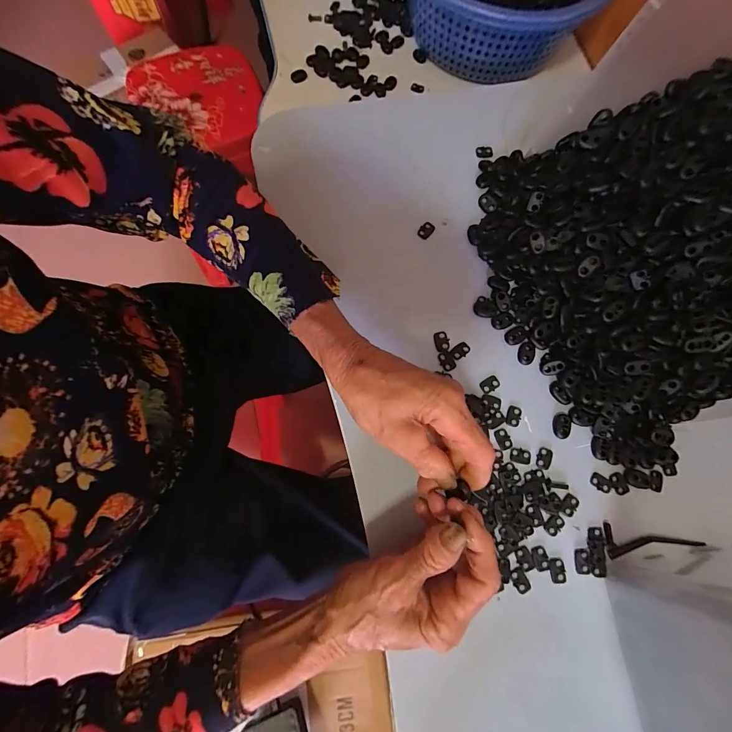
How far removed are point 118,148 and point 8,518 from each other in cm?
24.0

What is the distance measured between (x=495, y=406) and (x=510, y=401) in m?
0.015

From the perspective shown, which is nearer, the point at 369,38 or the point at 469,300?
the point at 469,300

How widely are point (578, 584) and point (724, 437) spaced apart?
19.1 cm

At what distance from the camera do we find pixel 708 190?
11.28 inches

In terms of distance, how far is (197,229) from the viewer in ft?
0.910

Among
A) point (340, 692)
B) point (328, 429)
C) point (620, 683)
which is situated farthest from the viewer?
point (328, 429)

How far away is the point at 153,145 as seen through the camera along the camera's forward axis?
0.808 ft

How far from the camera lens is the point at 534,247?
0.331 metres

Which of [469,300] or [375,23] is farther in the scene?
[375,23]

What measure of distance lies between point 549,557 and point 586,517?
1.88 inches

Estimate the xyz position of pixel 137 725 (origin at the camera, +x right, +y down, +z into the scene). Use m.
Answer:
(-0.148, 0.233, 0.232)

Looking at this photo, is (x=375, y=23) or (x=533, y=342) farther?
(x=375, y=23)

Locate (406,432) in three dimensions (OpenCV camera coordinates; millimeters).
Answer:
(26, 43, 229)

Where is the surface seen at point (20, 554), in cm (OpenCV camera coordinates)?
(-21.8, 11.9, 22.5)

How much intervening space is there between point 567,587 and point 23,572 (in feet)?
1.279

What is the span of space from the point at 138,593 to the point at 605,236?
56.6cm

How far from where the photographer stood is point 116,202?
0.766 feet

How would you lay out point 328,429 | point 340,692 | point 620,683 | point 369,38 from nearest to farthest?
point 620,683 → point 340,692 → point 369,38 → point 328,429

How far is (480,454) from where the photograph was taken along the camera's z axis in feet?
0.761

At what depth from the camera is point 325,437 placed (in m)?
1.018

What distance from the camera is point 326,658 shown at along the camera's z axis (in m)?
0.230

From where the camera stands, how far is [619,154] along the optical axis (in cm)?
31.8
